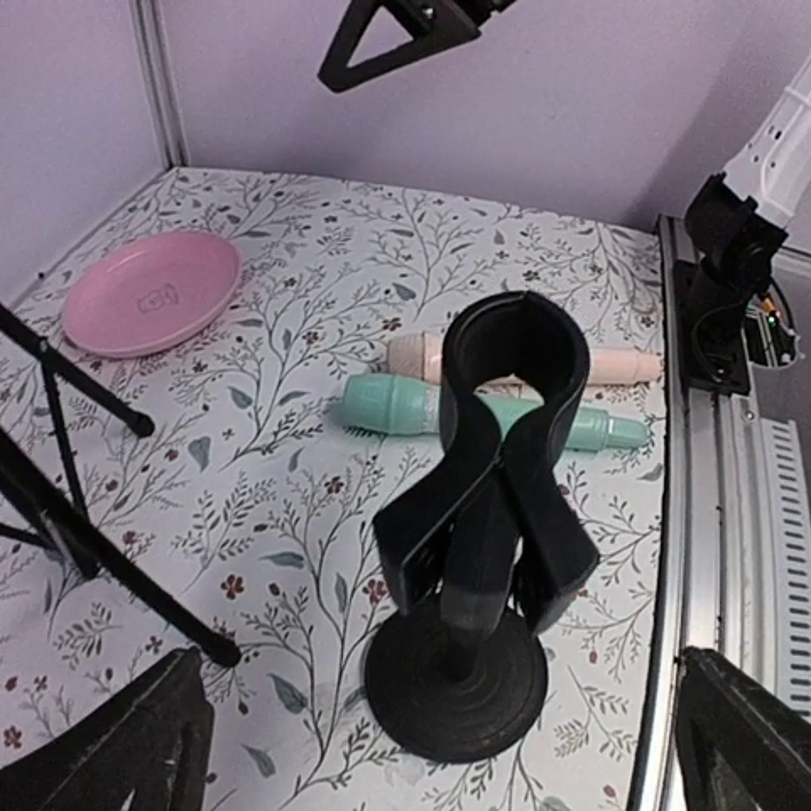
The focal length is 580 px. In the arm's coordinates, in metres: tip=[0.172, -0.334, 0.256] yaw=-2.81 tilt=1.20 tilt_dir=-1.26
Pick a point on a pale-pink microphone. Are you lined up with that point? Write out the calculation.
Pale-pink microphone: pixel (414, 355)
Where the gripper would land if lowered vertically: (417, 789)
Error right in the image ≈ -0.009 m
Error up in the image ≈ 0.299 m
Image right, in the arm's axes = (cos(yaw), sin(yaw)) = (cos(-2.81), sin(-2.81)) = (-0.946, -0.326)
Image up, in the arm's axes = (-sin(yaw), cos(yaw)) = (0.326, -0.946)
Move = error right × image right + error up × image up = -0.009 × (-0.946, -0.326) + 0.299 × (0.326, -0.946) = (0.106, -0.280) m
New position = tip + move = (0.172, -0.334) + (0.106, -0.280) = (0.278, -0.614) m
Distance to move = √(0.106² + (-0.280)²) = 0.299 m
Lined up (within 0.02 m)? 0.299 ≥ 0.02, so no
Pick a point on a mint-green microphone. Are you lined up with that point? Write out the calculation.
Mint-green microphone: pixel (384, 404)
Where the gripper would land if lowered vertically: (417, 789)
Error right in the image ≈ -0.029 m
Error up in the image ≈ 0.252 m
Image right, in the arm's axes = (cos(yaw), sin(yaw)) = (cos(-2.81), sin(-2.81)) = (-0.946, -0.326)
Image up, in the arm's axes = (-sin(yaw), cos(yaw)) = (0.326, -0.946)
Move = error right × image right + error up × image up = -0.029 × (-0.946, -0.326) + 0.252 × (0.326, -0.946) = (0.110, -0.229) m
New position = tip + move = (0.172, -0.334) + (0.110, -0.229) = (0.282, -0.563) m
Distance to move = √(0.110² + (-0.229)²) = 0.254 m
Lined up (within 0.02 m)? 0.254 ≥ 0.02, so no
